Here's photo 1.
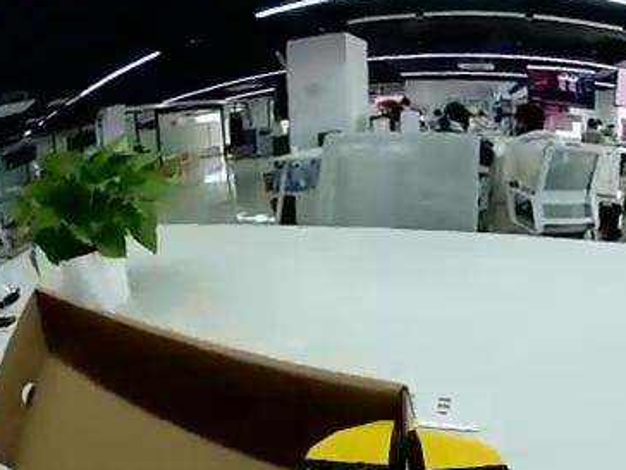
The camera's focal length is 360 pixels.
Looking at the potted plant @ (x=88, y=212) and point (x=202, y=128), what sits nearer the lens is the potted plant @ (x=88, y=212).
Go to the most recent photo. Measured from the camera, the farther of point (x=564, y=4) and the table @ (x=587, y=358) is point (x=564, y=4).
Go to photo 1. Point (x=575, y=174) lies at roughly 5.8 feet from the camera.
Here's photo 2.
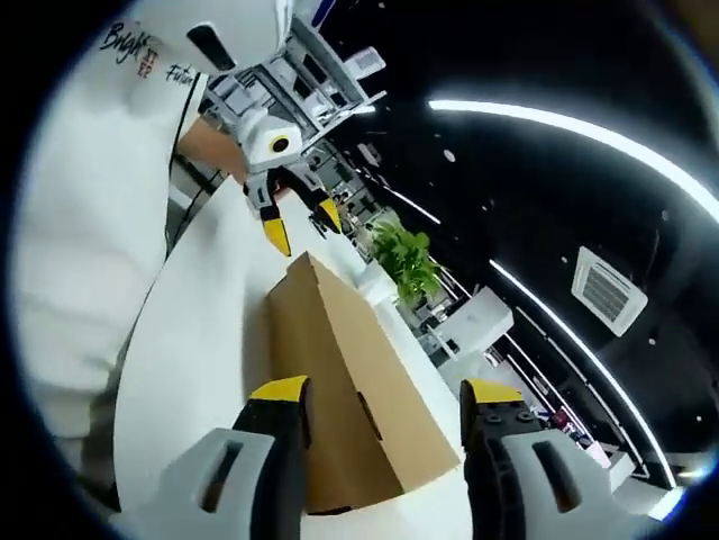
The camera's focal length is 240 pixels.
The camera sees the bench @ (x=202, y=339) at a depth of 0.5 feet.
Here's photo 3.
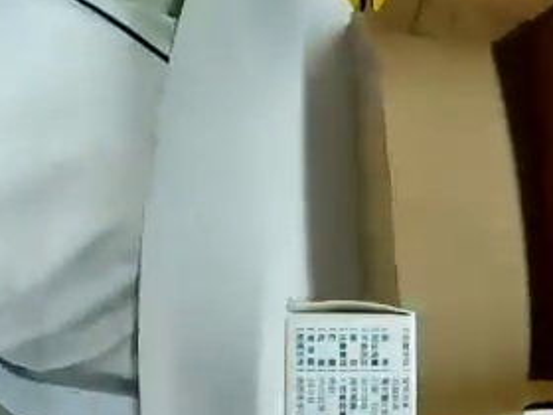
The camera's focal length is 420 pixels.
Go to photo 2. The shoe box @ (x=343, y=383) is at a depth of 0.5 feet.
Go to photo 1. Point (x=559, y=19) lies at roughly 10.8 feet from the camera.
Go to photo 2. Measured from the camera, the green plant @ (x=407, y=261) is 2.8 feet away.
